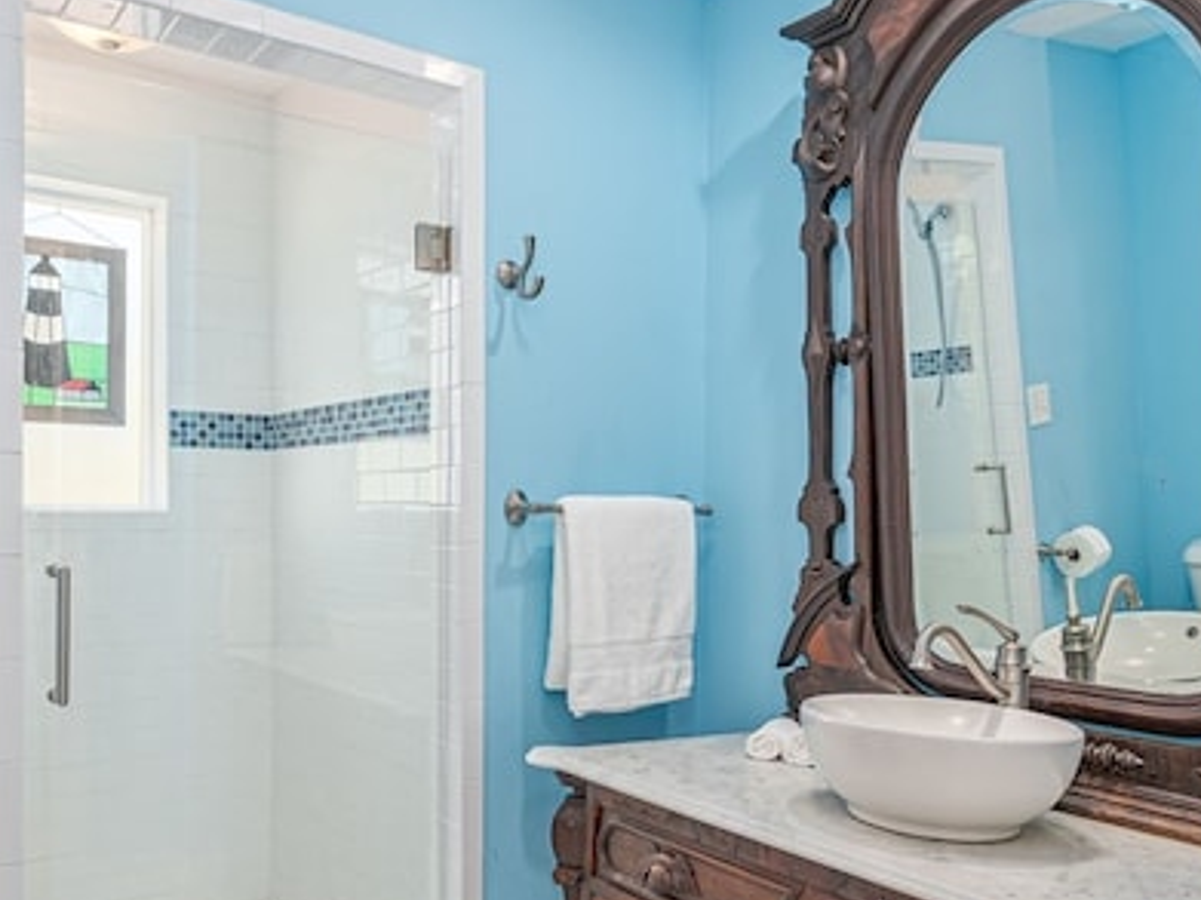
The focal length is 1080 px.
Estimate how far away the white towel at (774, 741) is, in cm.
198.1
